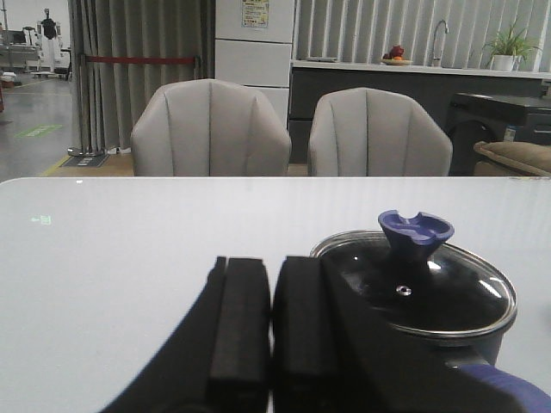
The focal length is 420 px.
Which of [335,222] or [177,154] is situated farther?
[177,154]

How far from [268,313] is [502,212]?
826 mm

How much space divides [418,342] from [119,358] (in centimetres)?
25.8

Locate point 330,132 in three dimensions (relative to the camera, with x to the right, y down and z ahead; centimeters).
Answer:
(17.4, -17.9, 136.4)

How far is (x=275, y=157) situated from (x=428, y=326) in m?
1.05

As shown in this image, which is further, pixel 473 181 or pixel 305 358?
pixel 473 181

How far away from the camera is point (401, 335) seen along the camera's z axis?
3.25 inches

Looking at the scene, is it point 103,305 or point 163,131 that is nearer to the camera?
point 103,305

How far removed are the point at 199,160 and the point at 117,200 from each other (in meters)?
0.65

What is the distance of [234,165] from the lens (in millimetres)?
1385

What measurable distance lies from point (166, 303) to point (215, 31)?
2.97m

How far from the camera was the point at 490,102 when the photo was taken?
7.014 ft

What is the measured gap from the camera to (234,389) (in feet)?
0.24

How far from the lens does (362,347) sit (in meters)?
0.08

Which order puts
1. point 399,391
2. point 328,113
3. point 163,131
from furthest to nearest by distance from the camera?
point 328,113, point 163,131, point 399,391

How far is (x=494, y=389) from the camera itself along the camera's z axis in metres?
0.07

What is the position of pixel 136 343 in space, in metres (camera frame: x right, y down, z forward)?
(-0.131, 0.147, 0.399)

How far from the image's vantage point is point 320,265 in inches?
4.47

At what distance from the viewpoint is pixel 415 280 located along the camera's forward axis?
0.34 meters

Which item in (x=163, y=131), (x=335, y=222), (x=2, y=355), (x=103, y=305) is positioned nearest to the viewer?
(x=2, y=355)

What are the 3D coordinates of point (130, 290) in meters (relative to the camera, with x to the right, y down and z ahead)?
(-0.166, 0.117, 0.483)

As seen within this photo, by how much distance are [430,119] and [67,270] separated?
47.86 inches

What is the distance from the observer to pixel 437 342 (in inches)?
11.31
